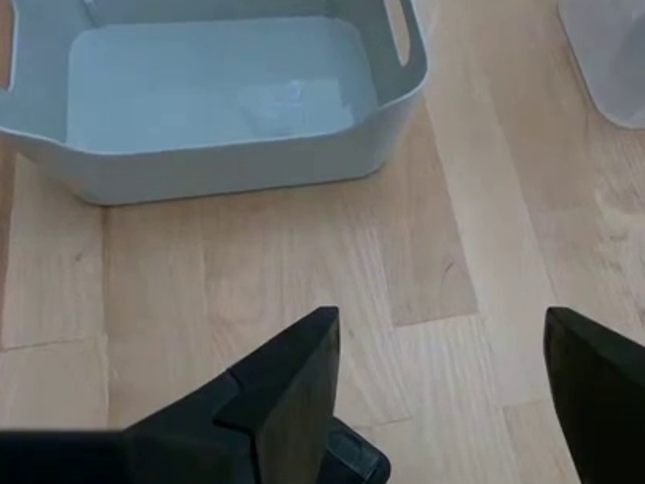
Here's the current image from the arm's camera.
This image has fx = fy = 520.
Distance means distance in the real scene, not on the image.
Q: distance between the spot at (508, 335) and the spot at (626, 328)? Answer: about 2.8 inches
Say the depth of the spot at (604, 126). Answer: about 12.7 inches
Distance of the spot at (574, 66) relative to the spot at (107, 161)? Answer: about 11.9 inches
